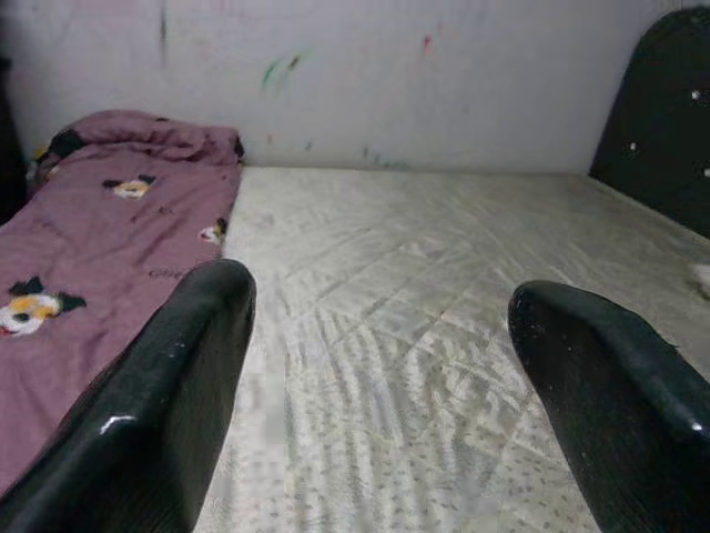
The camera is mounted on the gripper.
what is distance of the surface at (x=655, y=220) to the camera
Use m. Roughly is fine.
~1.33 meters
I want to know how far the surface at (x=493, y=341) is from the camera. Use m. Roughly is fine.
~0.74 meters
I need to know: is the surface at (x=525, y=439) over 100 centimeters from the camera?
no
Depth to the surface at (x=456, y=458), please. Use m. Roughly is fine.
~0.54 meters
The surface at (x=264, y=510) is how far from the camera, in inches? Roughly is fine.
~18 inches
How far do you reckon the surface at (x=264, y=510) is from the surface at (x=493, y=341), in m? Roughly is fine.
~0.44 meters
